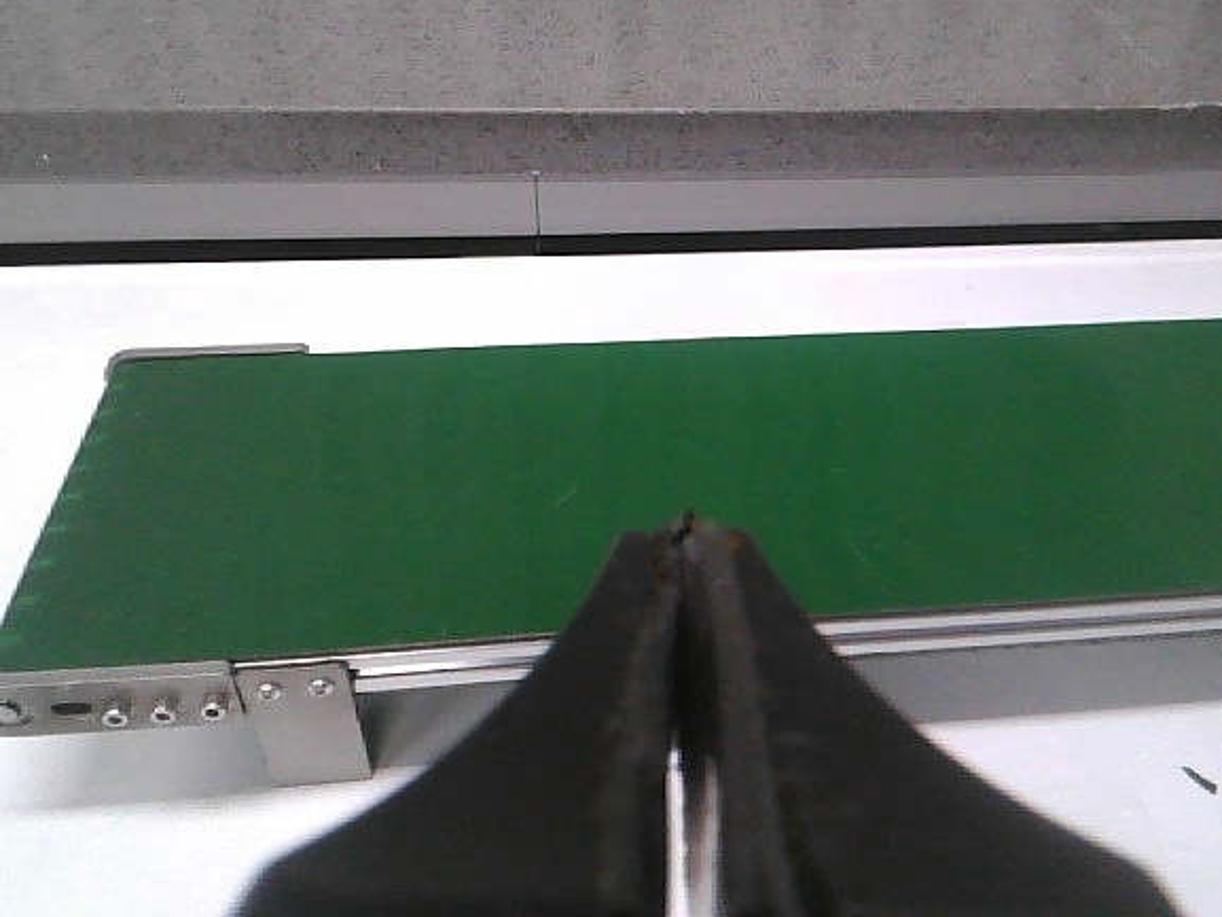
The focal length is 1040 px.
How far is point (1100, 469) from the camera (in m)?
0.406
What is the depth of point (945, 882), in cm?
5.4
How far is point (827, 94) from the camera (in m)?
0.585
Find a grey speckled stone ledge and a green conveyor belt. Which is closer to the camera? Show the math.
Grey speckled stone ledge: at (250, 142), depth ≈ 54.8 cm
Green conveyor belt: at (261, 505), depth ≈ 37.4 cm
Compare the depths: 37.4 < 54.8
Closer to the camera: green conveyor belt
